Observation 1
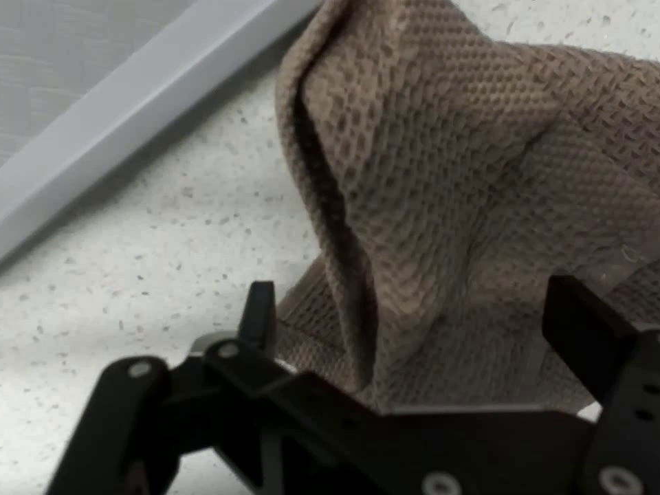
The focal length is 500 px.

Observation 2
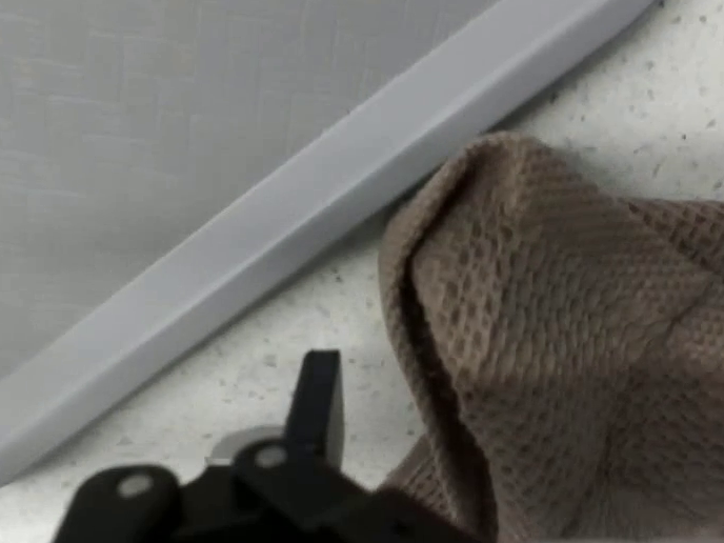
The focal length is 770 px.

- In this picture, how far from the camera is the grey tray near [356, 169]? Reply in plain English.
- Somewhere near 7.6 in.
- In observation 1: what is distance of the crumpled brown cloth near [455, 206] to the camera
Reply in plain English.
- Approximately 6.1 in.
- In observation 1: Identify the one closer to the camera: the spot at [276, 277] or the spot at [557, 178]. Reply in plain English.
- the spot at [557, 178]
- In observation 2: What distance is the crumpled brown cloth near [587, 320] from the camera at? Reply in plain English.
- Its depth is about 7.6 in.
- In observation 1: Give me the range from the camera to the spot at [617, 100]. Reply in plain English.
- Roughly 6.1 in from the viewpoint.
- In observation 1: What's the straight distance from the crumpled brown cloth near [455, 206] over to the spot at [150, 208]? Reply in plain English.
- Somewhere around 4.2 in.
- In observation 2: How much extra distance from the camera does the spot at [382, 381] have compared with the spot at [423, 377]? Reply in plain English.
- About 1.6 in.
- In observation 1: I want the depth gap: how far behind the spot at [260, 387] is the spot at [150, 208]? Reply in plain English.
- 3.2 in more distance.
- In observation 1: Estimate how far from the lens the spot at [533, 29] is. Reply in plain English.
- Its depth is about 6.9 in.
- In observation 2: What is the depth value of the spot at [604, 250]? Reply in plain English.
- Close to 7.5 in.
